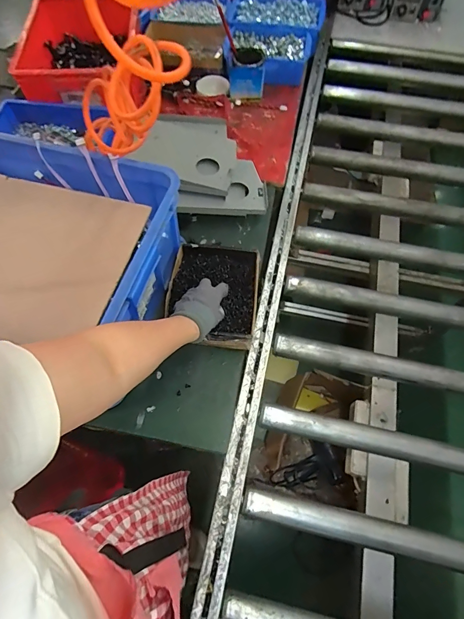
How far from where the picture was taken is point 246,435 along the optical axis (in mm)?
631

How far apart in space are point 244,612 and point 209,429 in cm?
26.8

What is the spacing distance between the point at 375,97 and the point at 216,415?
1116mm

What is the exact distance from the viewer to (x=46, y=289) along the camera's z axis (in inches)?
29.00

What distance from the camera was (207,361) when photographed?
2.225 ft

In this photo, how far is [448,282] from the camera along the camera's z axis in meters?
1.091

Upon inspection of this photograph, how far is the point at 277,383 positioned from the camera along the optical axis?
1.418m

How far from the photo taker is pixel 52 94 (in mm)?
896

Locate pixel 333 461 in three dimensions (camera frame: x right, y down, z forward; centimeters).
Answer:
(32.8, 49.0, 114.0)

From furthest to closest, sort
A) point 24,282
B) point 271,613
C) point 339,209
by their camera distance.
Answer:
point 339,209 → point 24,282 → point 271,613

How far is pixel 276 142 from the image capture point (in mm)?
964

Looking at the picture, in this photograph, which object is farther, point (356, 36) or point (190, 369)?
point (356, 36)

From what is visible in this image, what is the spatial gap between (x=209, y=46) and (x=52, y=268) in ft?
2.989

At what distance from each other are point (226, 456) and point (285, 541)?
2.413 feet

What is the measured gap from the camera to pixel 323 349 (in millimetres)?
724

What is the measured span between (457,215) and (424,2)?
3.037 feet

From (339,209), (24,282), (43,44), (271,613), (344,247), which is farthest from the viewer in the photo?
(339,209)

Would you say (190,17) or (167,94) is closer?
(167,94)

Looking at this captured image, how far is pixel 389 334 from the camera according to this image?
0.977 meters

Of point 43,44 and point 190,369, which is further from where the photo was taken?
point 43,44

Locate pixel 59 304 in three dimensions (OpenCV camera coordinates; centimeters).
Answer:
(-35.9, -1.0, 73.6)

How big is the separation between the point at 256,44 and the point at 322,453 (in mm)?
1317

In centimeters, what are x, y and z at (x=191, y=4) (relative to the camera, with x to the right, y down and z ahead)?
(-13.3, -101.1, 117.3)
